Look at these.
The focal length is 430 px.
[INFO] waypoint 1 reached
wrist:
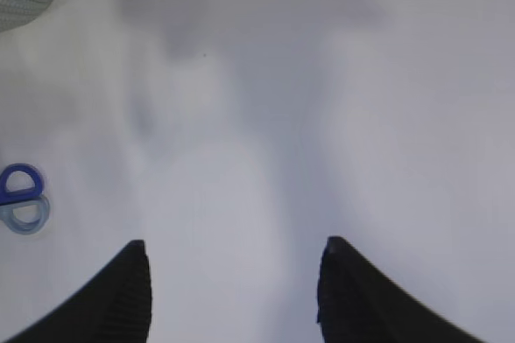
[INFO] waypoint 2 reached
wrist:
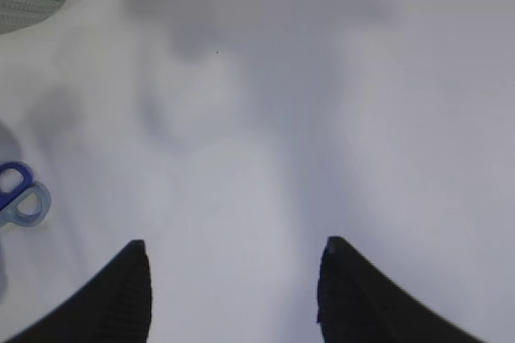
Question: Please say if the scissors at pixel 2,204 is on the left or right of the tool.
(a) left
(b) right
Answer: (a)

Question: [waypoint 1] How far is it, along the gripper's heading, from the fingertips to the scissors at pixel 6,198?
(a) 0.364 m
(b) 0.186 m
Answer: (b)

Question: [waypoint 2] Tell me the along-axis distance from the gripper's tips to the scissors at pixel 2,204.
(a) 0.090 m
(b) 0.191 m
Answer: (b)

